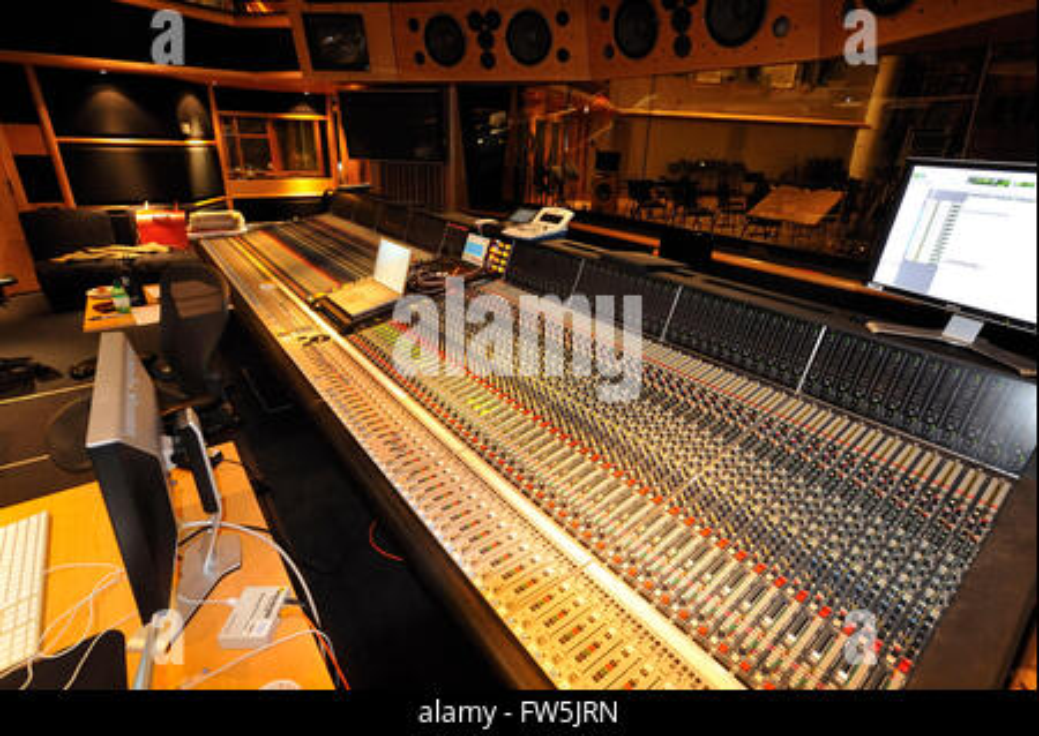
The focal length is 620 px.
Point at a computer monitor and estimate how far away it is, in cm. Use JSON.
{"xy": [146, 487], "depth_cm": 87.4}
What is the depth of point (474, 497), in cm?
104.9
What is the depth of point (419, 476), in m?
1.100
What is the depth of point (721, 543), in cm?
91.0
